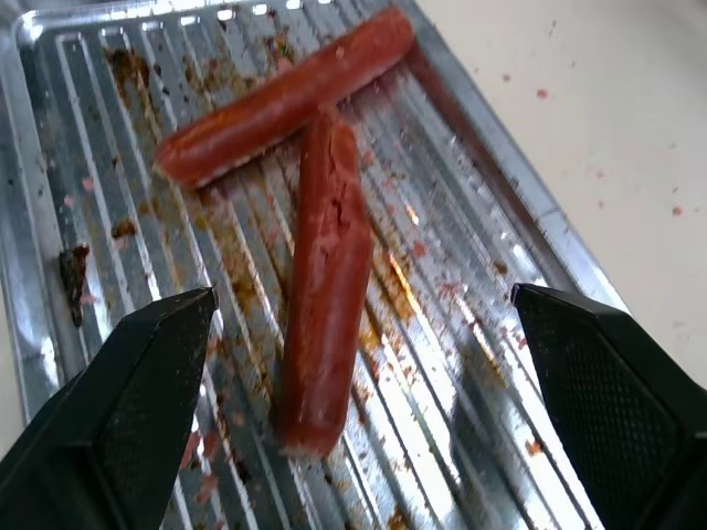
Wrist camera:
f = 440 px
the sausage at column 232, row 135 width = 16 millimetres
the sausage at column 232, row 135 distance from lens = 128 millimetres
